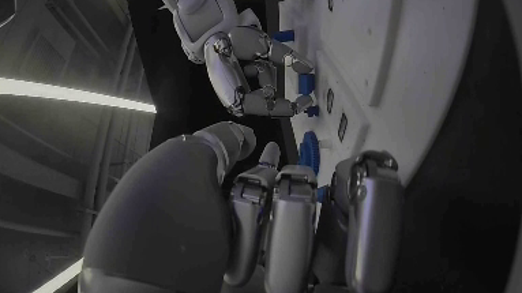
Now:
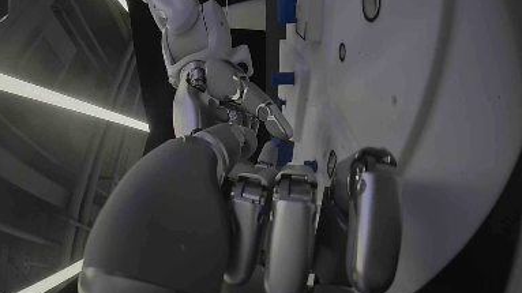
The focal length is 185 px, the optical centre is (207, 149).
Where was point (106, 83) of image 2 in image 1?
[109, 71]
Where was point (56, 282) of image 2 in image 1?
[75, 272]
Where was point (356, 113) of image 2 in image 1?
[344, 51]
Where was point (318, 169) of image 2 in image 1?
[319, 110]
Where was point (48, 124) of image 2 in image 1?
[55, 120]
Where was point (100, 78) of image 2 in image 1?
[102, 66]
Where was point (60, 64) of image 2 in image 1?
[61, 59]
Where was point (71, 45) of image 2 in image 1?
[70, 39]
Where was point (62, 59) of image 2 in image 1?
[62, 54]
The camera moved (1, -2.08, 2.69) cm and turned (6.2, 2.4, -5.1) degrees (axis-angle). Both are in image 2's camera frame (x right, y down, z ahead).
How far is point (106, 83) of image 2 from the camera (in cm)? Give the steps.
Same point in image 1: (109, 71)
Lens distortion: too large to triangulate
Depth by eye: about 329.7 cm
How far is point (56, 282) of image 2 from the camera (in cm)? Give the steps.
Same point in image 1: (75, 272)
Lens distortion: too large to triangulate
Depth by eye: about 104.7 cm
